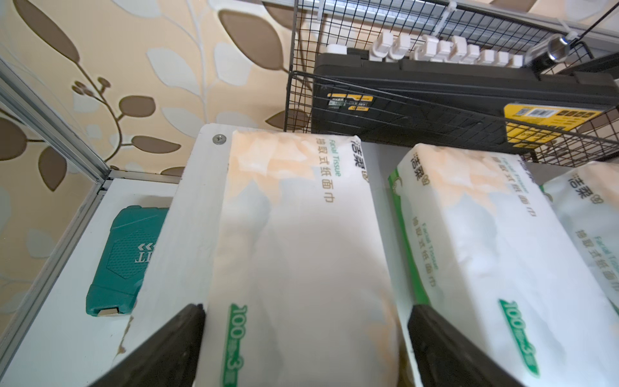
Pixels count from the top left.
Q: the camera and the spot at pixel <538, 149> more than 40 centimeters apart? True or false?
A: false
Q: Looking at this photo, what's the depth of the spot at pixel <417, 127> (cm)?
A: 21 centimeters
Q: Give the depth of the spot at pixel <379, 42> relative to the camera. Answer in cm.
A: 17 centimeters
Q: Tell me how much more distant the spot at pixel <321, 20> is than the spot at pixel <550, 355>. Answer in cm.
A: 19 centimeters
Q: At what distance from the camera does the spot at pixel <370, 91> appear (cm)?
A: 18 centimeters
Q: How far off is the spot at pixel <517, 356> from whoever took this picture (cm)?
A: 9 centimeters
